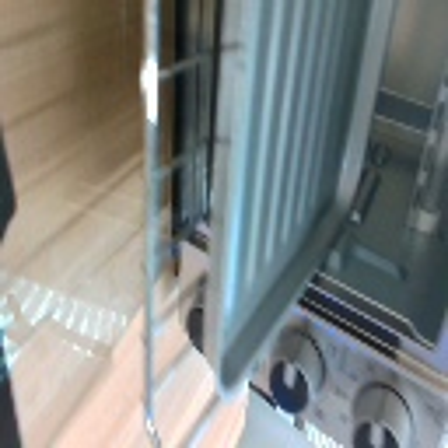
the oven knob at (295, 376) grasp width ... 35 millimetres
